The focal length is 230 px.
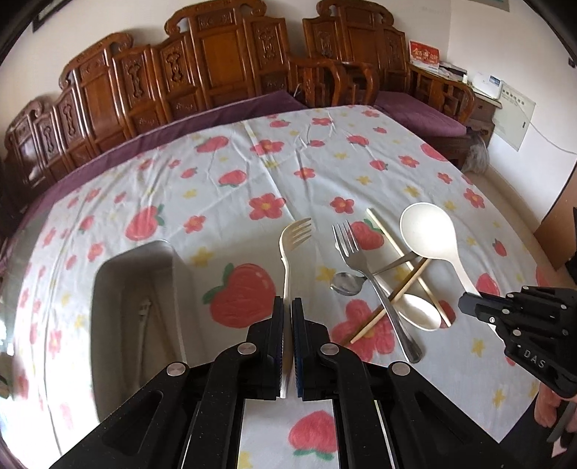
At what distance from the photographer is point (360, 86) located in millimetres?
751

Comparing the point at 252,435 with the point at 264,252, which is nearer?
the point at 252,435

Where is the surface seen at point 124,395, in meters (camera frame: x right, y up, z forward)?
(-0.182, -0.173, 0.153)

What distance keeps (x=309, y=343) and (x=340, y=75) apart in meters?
0.764

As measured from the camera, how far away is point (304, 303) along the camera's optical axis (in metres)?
0.233

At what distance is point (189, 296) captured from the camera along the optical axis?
0.732 ft

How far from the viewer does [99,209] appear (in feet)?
1.223

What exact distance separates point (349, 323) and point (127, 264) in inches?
10.55

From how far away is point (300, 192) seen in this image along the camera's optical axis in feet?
1.134

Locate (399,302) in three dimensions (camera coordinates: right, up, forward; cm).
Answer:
(12.0, -7.3, 21.9)

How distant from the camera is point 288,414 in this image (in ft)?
0.524

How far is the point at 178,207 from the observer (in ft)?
1.130

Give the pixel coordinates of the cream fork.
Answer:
(293, 241)

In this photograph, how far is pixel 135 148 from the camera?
0.811m

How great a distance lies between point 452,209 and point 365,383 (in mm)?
368

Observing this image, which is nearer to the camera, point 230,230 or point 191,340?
point 191,340

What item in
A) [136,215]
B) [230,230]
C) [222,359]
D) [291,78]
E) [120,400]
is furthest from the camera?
[291,78]

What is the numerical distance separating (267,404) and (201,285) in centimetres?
15.3
